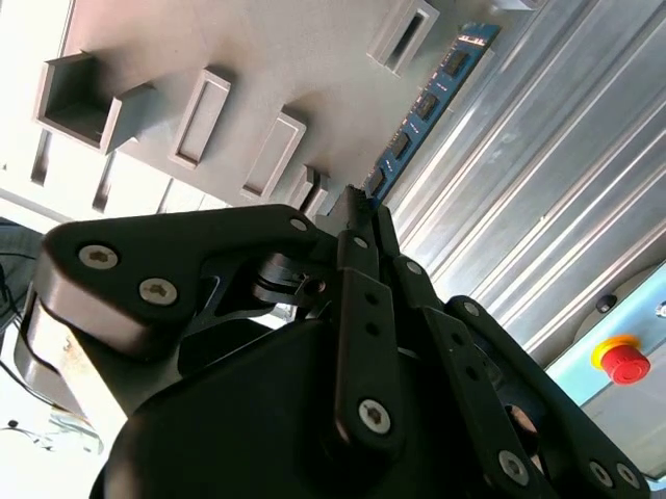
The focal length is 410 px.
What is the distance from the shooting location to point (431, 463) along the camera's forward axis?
0.071 metres

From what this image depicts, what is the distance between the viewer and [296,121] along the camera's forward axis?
0.773 feet

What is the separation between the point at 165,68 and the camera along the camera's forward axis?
230mm

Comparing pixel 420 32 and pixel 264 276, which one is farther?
pixel 420 32

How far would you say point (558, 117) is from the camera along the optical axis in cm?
25.7

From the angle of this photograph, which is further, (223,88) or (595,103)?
(595,103)

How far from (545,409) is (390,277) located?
53 millimetres

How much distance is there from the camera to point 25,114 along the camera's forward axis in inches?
9.72

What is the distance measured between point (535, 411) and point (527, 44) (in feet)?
0.708

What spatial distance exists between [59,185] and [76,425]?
1563mm

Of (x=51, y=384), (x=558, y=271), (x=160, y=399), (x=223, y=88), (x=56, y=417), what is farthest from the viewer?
(x=56, y=417)

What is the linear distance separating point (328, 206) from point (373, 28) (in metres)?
0.109

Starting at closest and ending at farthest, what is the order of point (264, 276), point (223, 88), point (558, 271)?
point (264, 276) → point (223, 88) → point (558, 271)

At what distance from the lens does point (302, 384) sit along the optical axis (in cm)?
7.5

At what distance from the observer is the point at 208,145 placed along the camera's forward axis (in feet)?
0.826

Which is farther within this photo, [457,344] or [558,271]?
[558,271]

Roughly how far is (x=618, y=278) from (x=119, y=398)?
1.187ft

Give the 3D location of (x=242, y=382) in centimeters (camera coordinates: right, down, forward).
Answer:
(-1.5, 2.3, 7.0)

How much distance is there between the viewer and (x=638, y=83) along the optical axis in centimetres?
24.8

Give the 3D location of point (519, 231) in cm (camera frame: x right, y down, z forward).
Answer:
(13.6, -1.1, 29.8)

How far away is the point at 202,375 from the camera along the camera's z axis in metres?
0.068

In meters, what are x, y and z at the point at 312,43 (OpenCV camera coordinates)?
(-0.010, -0.112, 0.225)

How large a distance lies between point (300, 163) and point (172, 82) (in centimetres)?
8.6
